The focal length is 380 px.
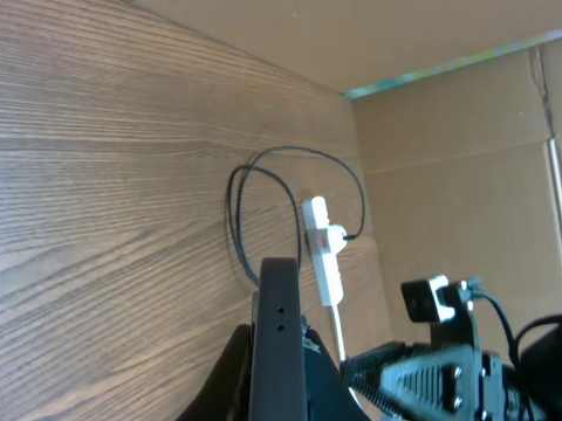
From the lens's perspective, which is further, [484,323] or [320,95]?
[484,323]

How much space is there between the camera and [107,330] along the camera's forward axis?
0.349 meters

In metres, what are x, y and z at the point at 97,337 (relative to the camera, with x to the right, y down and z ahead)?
(-0.164, 0.114, 0.341)

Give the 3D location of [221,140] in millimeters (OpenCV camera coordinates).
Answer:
(-83, -99, 540)

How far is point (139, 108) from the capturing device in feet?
1.389

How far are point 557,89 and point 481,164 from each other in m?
0.218

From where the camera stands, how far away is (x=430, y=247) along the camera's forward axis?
0.996 m

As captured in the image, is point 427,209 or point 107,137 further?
point 427,209

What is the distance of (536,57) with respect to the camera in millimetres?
842

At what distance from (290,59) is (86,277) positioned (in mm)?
532

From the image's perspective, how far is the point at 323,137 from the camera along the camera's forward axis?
0.860 m

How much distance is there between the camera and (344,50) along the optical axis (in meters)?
0.712

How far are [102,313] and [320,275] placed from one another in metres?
0.443

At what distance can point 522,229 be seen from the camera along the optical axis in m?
0.886

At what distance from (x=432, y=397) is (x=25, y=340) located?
1.019ft

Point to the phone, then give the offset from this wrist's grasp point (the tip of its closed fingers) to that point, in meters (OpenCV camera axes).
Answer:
(279, 333), offset (0.000, -0.012, -0.029)

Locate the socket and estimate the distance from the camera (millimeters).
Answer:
(322, 248), 695 millimeters

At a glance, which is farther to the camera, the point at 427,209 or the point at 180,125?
the point at 427,209

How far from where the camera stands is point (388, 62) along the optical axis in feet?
2.682
